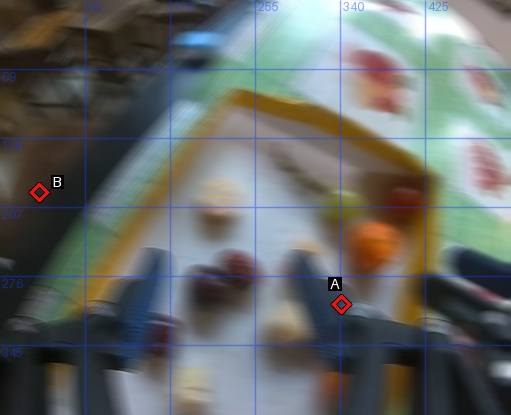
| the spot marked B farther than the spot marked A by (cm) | 39.9 |
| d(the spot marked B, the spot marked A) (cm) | 64.9 |
